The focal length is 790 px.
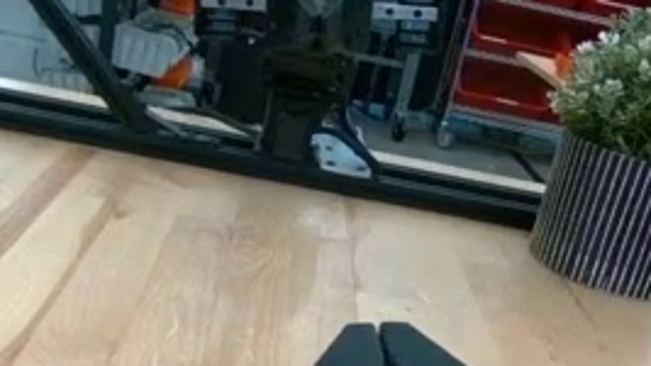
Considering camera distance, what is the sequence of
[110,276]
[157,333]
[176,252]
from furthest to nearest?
1. [176,252]
2. [110,276]
3. [157,333]

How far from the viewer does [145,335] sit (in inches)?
16.49

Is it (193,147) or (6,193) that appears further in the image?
(193,147)

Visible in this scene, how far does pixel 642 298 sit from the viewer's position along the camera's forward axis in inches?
24.36

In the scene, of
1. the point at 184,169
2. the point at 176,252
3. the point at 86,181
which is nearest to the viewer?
the point at 176,252

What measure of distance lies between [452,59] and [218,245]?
9.918 feet

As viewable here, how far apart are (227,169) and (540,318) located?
0.30 metres

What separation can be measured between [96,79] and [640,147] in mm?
441

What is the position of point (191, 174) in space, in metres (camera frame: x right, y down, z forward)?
(-0.115, -0.007, 0.670)

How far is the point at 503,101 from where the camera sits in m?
3.46

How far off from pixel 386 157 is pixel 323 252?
0.787ft

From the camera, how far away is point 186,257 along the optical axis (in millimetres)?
518

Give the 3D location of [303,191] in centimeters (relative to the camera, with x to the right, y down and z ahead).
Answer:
(-2.0, 0.8, 68.4)

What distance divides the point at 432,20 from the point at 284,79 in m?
0.16

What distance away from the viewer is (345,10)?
535mm

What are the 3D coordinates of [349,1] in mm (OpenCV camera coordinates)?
(16, -121, 535)

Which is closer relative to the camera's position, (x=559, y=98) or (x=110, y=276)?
(x=110, y=276)

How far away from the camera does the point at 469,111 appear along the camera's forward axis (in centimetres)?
346.5

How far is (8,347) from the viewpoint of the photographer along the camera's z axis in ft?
1.25

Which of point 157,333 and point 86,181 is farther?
point 86,181

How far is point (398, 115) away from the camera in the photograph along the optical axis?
3401 mm

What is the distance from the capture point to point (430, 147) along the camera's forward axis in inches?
134.02

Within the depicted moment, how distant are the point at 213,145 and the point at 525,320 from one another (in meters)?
0.31
